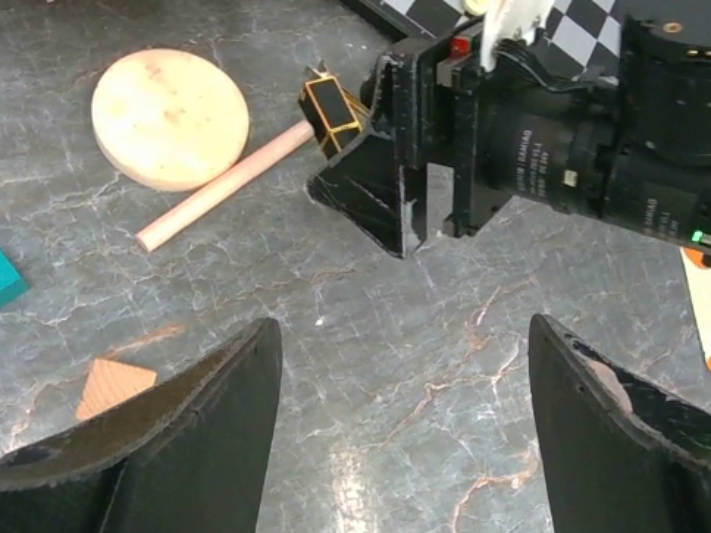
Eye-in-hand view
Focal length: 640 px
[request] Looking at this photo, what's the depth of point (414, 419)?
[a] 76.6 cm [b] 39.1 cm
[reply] [b]
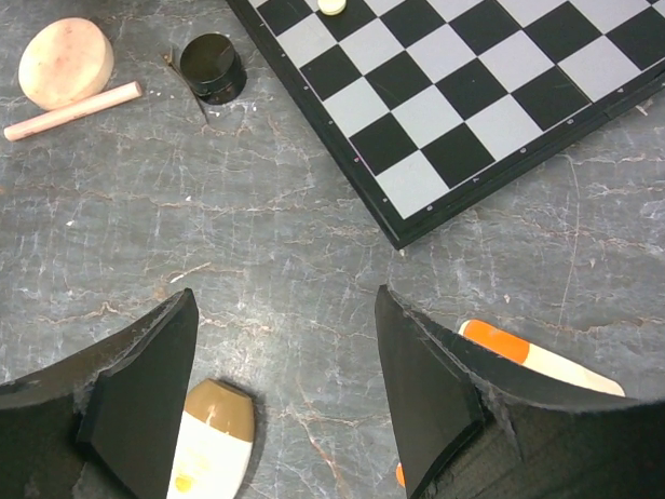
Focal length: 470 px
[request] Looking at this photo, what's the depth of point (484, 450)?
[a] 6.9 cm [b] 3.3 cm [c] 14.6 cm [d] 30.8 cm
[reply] [a]
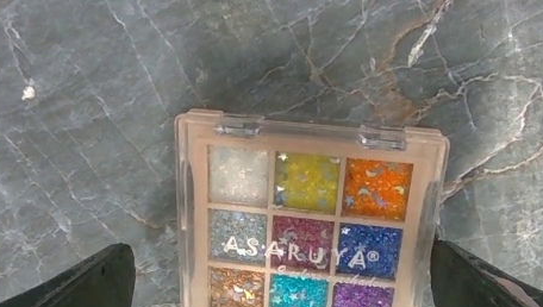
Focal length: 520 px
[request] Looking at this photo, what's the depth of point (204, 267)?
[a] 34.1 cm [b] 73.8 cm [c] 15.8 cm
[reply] [c]
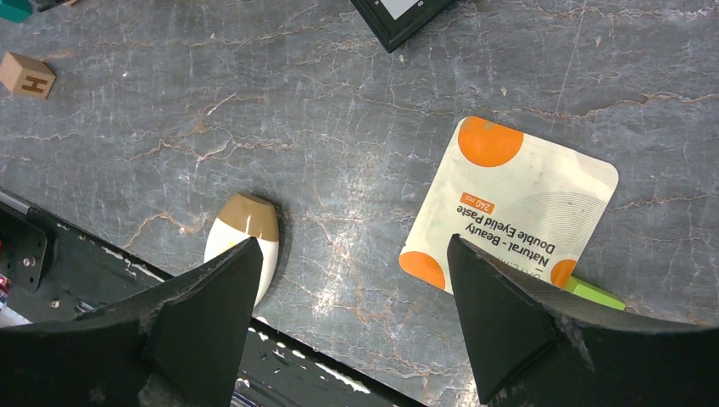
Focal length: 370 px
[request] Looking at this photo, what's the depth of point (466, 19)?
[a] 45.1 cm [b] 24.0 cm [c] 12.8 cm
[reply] [b]
